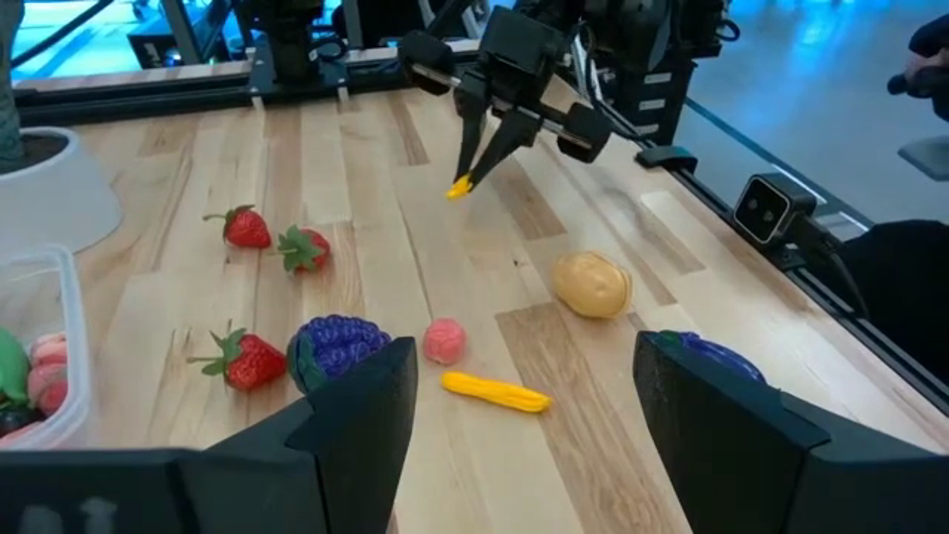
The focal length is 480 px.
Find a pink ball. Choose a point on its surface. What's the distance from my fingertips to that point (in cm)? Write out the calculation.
Where the fingertips would meet: at (523, 356), depth ≈ 11.0 cm
Pink ball: at (442, 343), depth ≈ 30.3 cm
Ahead = object depth - fingertip depth = 30.3 - 11.0 = 19.3 cm
Right of the fingertips ≈ -3.3 cm
Down from the fingertips ≈ 2.6 cm
Straight-line distance = sqrt(ahead^2 + right^2 + down^2) = sqrt(19.3^2 + (-3.3)^2 + 2.6^2) = 19.8 cm
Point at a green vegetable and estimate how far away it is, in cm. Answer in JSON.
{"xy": [15, 361], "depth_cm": 27.4}
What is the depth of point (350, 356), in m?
0.27
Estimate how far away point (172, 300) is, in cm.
35.3
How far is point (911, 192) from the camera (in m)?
2.06
